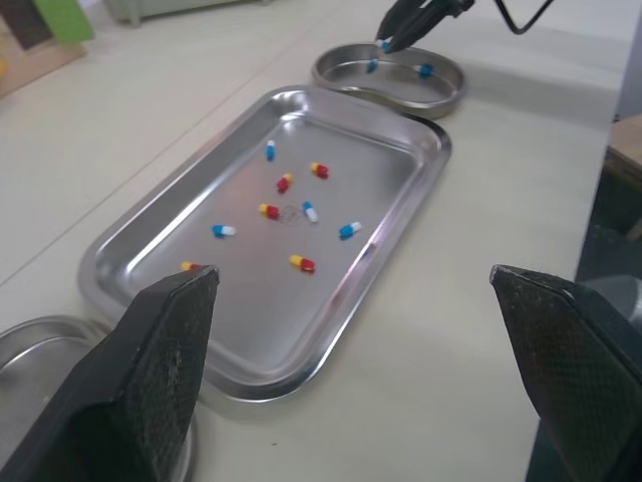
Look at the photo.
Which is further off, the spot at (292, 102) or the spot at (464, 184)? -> spot at (292, 102)
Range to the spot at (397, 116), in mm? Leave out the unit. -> 392
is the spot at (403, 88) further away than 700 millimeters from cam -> no
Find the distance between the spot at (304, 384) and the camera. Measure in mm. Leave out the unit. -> 234
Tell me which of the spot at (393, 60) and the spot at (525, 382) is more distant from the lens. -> spot at (393, 60)
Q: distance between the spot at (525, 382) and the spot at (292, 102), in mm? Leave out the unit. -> 404
